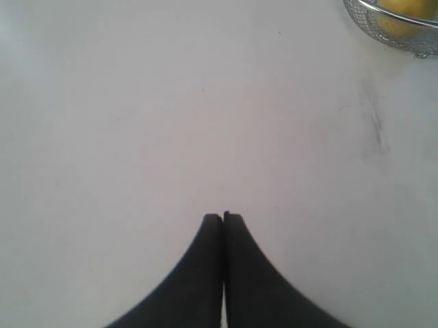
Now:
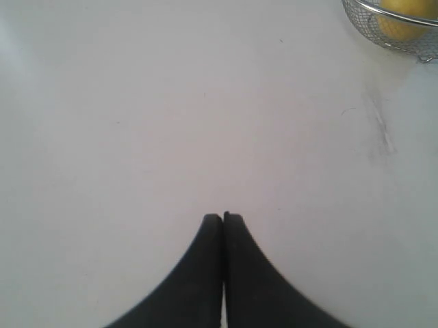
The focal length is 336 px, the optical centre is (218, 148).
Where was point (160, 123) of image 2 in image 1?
[160, 120]
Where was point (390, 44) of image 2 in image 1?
[388, 39]
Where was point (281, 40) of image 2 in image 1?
[280, 33]
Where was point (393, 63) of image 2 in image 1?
[390, 59]
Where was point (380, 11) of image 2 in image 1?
[377, 9]
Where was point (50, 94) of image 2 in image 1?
[50, 90]
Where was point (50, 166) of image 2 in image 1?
[54, 164]
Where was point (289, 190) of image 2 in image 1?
[285, 188]
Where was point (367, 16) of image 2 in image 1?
[366, 12]
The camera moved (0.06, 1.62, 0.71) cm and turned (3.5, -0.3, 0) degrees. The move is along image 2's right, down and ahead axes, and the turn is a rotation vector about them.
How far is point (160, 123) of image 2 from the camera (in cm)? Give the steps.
In image 1: (160, 120)
Lens distortion: small
Corrected for the turn = (160, 120) rotated by (-3.5, 0.3, 0) degrees = (162, 141)
Shift in y = 141 - 123 = 18 px
Pixels from centre = 141 - 148 = -7 px
Depth = (focal length * move down - pixels from centre * move ahead) / shift = (336 * 1.62 - (-7) * 0.71) / 18 = (544.32 - (-4.97)) / 18 = 549.29 / 18 = 30.5 cm
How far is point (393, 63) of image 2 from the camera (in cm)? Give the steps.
In image 1: (390, 59)
Lens distortion: small
Corrected for the turn = (390, 59) rotated by (-3.5, 0.3, 0) degrees = (390, 80)
Shift in y = 80 - 63 = 17 px
Pixels from centre = 80 - 148 = -68 px
Depth = (focal length * move down - pixels from centre * move ahead) / shift = (336 * 1.62 - (-68) * 0.71) / 17 = (544.32 - (-48.28)) / 17 = 592.6 / 17 = 34.9 cm
